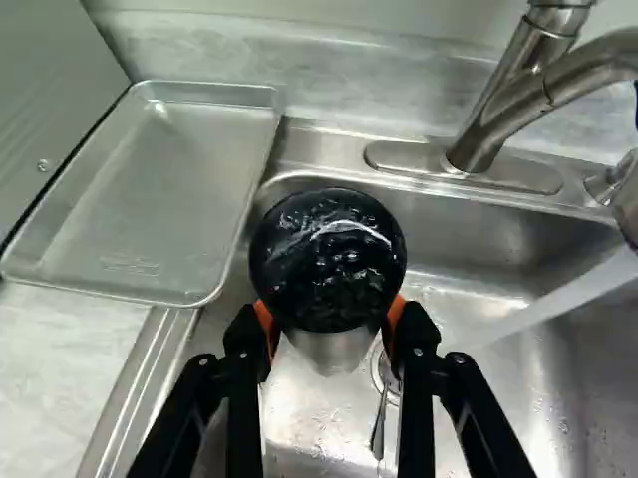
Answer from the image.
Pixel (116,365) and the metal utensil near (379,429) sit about 35.9cm from each other.
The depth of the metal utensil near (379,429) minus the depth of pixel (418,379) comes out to 25.9cm.
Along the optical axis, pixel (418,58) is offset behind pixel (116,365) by 8.0cm.
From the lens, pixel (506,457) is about 7.9cm away.
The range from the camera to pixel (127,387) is 20.1cm.
